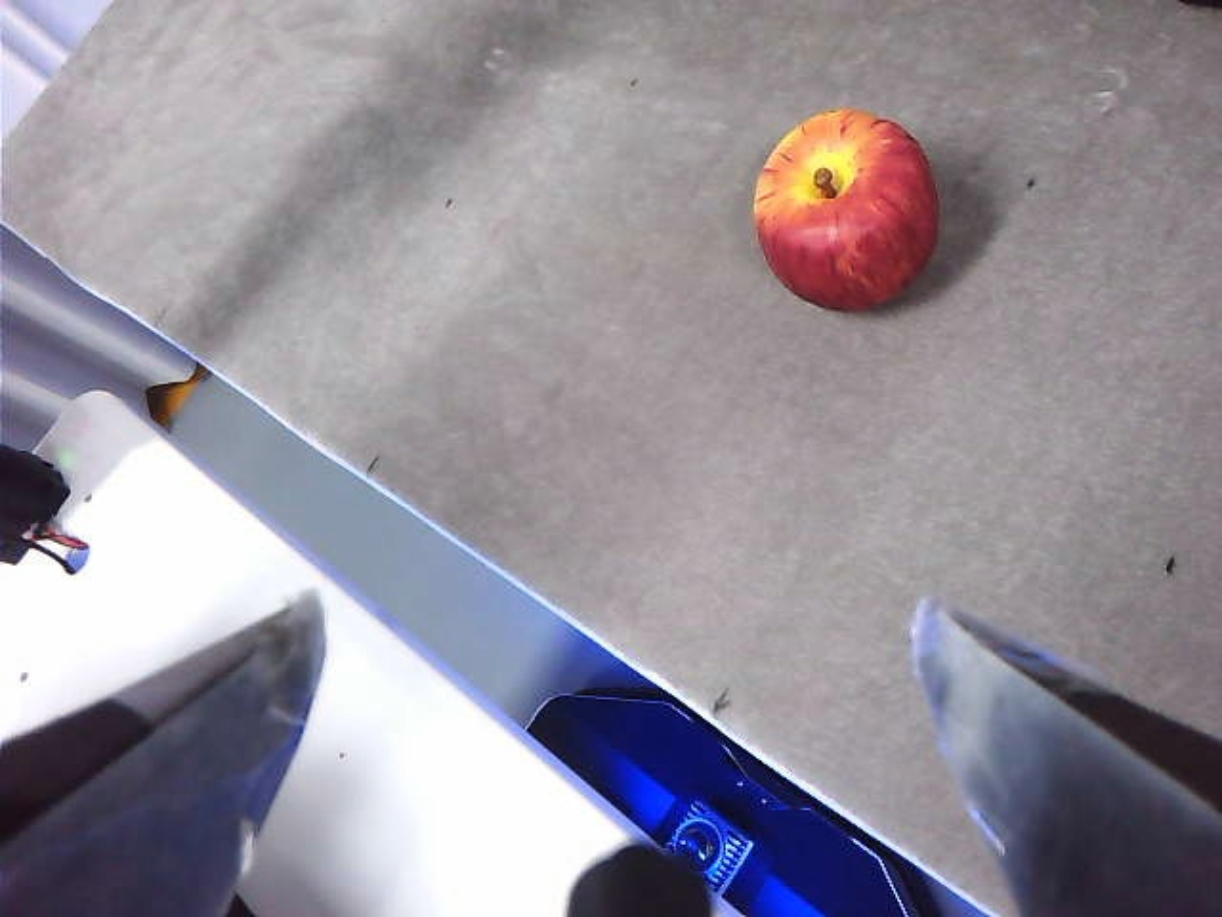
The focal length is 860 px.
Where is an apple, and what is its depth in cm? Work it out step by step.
Position in the image: (846, 195)
Edge pixels: (846, 109), (846, 310)
Size in the image = 310 - 109 = 201 px
Actual size ≈ 7.6 cm
Depth = focal length × actual size / size in the image = 860 × 7.6 / 201 = 32.5 cm
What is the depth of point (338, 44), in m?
0.594
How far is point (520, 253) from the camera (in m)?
0.460
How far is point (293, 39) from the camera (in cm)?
61.9
